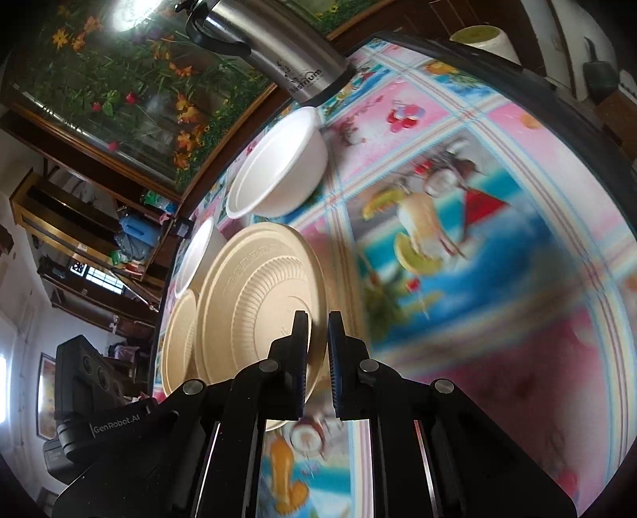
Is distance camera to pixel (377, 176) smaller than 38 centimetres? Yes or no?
yes
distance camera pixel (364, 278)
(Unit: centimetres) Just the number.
16
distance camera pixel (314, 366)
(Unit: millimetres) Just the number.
114
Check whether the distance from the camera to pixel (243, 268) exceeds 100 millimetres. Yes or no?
yes
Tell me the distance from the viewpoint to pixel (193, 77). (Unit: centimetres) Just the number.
86
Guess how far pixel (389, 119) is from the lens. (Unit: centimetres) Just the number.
21
